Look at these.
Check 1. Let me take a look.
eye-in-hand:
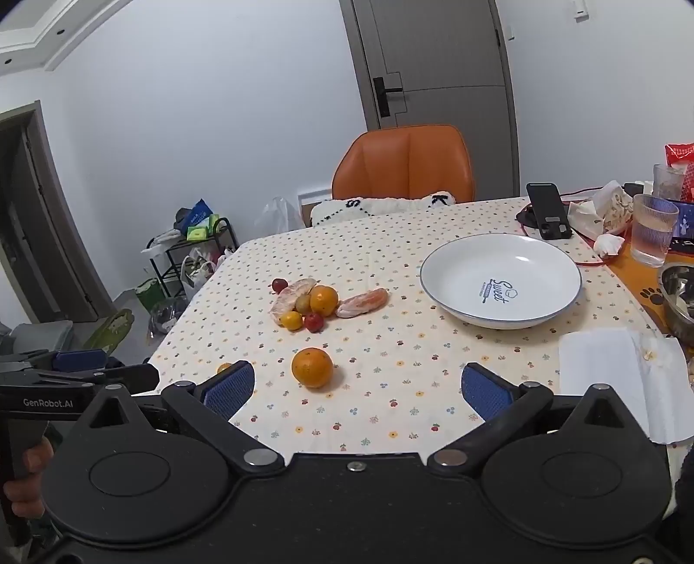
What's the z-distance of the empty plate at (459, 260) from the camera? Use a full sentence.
Measured from the camera, the empty plate at (459, 260) is 1.4 feet away.
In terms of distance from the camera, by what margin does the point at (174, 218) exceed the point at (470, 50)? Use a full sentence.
Compared with the point at (470, 50), the point at (174, 218) is farther from the lens by 2.1 feet.
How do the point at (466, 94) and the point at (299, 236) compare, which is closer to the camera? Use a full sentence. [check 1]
Measured from the camera, the closer of the point at (466, 94) and the point at (299, 236) is the point at (299, 236).
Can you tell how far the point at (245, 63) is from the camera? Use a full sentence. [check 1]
The distance between the camera and the point at (245, 63) comes out to 4.9 feet.
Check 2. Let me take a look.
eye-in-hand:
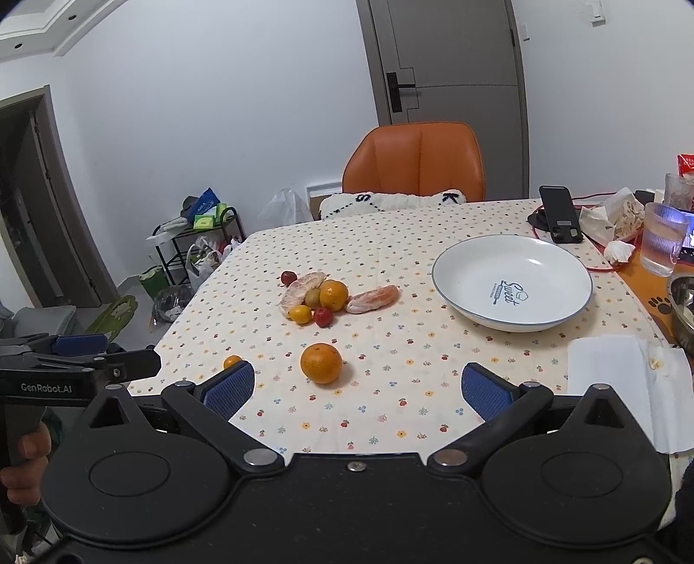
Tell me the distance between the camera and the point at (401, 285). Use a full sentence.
The distance between the lens and the point at (401, 285) is 1.5 feet.
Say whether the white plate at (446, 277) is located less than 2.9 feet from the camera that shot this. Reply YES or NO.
YES.
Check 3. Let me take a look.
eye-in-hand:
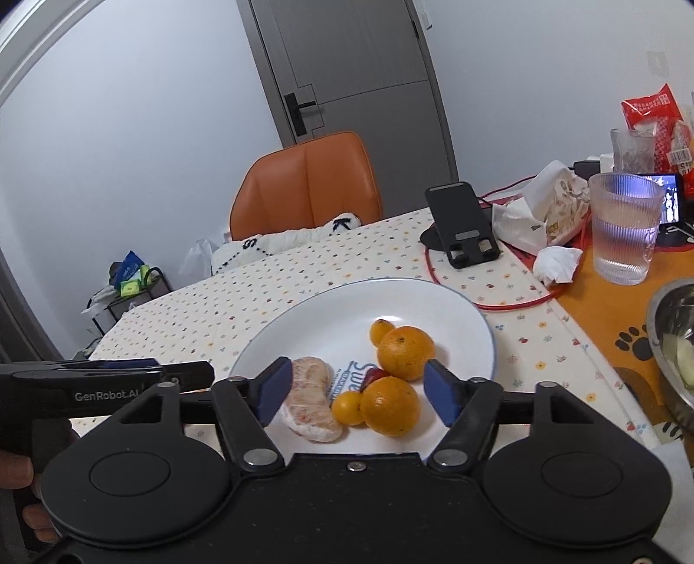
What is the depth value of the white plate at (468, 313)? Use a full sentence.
From the lens, the white plate at (468, 313) is about 0.8 feet away.
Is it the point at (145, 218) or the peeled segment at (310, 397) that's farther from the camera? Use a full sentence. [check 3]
As for the point at (145, 218) and the peeled segment at (310, 397), the farther away is the point at (145, 218).
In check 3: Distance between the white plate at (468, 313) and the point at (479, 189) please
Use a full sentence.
Between the white plate at (468, 313) and the point at (479, 189), the distance is 4.7 feet.
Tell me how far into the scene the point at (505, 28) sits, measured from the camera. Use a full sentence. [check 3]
The point at (505, 28) appears at a camera distance of 2.4 feet.
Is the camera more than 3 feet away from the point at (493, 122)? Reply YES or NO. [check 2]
YES.
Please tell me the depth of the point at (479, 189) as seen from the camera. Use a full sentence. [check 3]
Relative to the camera, the point at (479, 189) sits at a depth of 4.8 feet.
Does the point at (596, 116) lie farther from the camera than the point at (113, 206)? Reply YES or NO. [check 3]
NO.
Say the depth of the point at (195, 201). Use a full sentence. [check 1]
The camera sees the point at (195, 201) at a depth of 6.4 feet.
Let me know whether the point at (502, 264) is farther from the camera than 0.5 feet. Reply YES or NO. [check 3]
YES.
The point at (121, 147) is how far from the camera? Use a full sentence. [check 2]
In camera coordinates, the point at (121, 147) has a depth of 5.8 feet.
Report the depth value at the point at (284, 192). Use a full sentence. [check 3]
The depth at the point at (284, 192) is 2.8 feet.
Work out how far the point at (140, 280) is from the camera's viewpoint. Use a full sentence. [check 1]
The depth of the point at (140, 280) is 7.6 feet.
